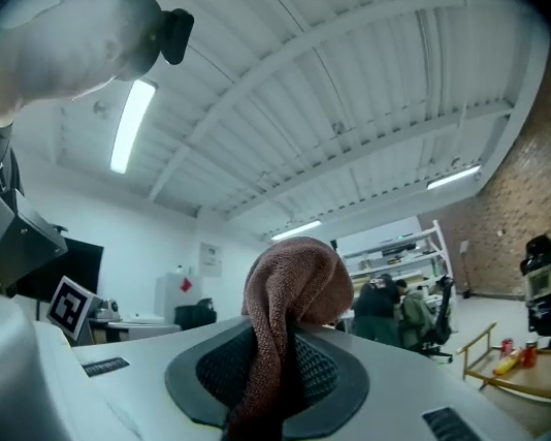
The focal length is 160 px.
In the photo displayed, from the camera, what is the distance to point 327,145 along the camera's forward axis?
2307mm

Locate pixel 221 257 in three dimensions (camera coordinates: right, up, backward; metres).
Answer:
(-1.456, -0.982, -3.941)

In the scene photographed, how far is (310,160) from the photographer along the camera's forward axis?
8.497 feet

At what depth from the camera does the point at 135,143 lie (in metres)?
1.914

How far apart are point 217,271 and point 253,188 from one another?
2.258 meters

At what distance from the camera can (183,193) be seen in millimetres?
3331

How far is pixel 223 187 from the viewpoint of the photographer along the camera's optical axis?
335.9 centimetres

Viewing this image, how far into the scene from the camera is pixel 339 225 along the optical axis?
14.854 ft

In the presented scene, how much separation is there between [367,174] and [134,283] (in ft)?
16.555

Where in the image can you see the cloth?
[287, 314]

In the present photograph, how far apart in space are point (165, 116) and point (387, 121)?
311.3 cm

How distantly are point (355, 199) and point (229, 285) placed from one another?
3997mm

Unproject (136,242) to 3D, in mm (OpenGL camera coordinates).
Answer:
(-2777, -361, -2451)

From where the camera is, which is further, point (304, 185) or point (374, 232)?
point (374, 232)

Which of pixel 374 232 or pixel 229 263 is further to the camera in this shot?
pixel 374 232

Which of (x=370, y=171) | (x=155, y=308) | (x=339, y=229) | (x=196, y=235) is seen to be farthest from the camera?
(x=339, y=229)

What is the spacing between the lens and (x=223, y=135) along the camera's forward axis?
6.781 ft

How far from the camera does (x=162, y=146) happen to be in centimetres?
212.3
